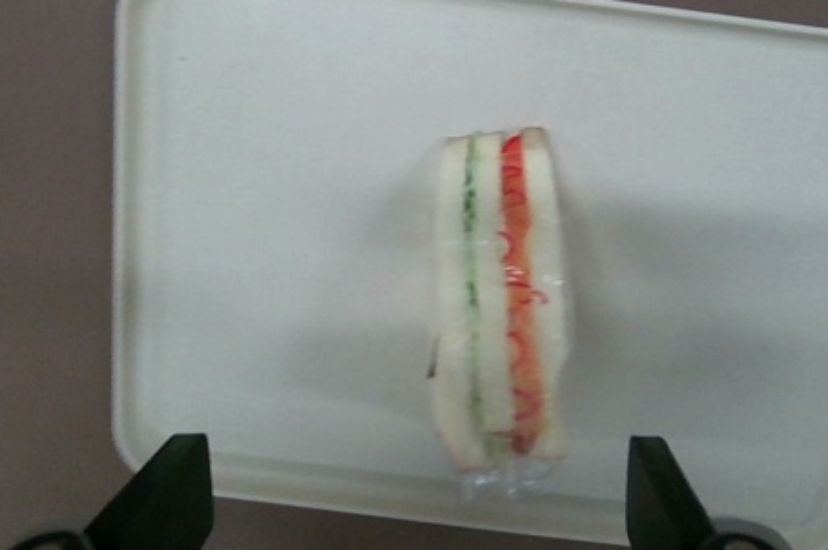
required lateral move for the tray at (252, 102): left
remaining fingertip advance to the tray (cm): 18
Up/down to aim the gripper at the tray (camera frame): up
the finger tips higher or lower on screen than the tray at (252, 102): lower
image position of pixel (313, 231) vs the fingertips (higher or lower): higher
